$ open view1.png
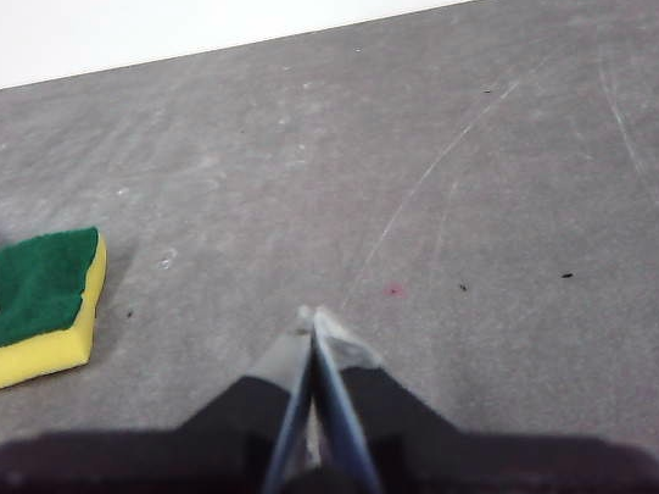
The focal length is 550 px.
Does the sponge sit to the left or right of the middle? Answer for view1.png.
left
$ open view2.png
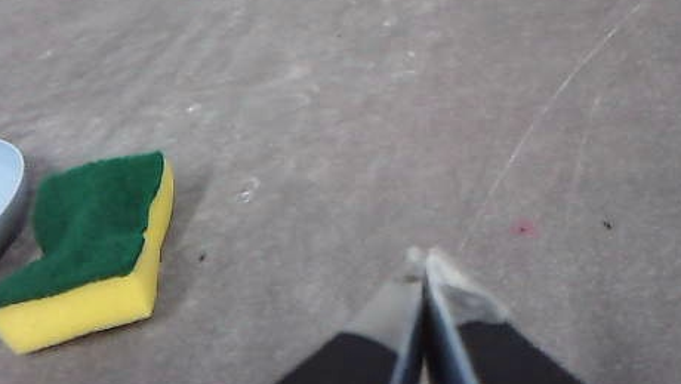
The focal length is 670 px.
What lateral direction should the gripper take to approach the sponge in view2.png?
left
